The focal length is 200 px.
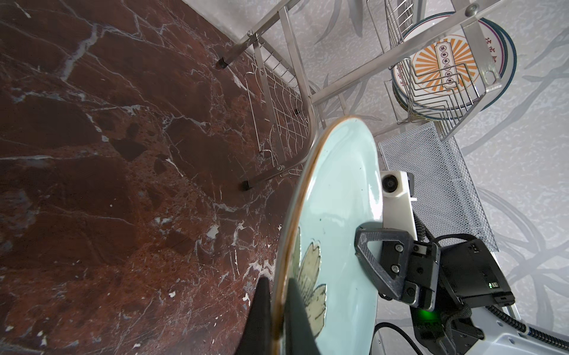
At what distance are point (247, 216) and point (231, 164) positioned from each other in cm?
8.5

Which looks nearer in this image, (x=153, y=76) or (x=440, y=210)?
(x=153, y=76)

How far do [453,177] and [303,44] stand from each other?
0.581 m

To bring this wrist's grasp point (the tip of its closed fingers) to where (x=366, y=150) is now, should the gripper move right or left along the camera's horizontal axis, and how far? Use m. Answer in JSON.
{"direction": "right", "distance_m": 0.077}

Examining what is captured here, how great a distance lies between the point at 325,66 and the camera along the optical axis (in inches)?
26.93

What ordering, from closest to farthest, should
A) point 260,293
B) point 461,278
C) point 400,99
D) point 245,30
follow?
1. point 260,293
2. point 461,278
3. point 400,99
4. point 245,30

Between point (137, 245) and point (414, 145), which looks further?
point (414, 145)

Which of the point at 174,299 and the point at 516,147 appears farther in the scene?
the point at 516,147

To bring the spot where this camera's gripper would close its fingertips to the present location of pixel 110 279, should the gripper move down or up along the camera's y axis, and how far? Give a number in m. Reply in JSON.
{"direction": "down", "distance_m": 0.032}

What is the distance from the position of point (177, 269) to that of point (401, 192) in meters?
0.272

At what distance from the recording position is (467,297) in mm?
248

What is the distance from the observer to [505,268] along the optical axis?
1.863 feet

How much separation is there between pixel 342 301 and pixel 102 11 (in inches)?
15.10

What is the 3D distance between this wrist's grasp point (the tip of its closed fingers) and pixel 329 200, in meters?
0.077

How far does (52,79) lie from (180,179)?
134mm

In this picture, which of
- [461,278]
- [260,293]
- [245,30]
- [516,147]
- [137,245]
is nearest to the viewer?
[260,293]

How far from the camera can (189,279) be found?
0.734ft

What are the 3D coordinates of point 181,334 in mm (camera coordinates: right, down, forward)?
(-103, 151, 202)

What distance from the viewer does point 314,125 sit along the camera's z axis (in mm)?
272

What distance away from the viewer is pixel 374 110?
2.436 feet

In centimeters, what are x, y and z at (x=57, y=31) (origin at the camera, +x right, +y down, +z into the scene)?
(-21.2, -12.7, 18.6)

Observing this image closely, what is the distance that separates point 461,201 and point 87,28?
2.814 ft

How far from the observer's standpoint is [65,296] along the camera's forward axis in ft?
0.479

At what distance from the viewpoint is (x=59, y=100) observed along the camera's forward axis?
6.85 inches

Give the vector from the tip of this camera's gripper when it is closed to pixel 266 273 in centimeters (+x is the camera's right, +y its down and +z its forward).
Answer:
(-2.8, 10.0, 23.3)

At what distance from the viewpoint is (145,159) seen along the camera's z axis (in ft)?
0.720

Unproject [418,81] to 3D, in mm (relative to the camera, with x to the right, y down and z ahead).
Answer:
(265, -176, 392)
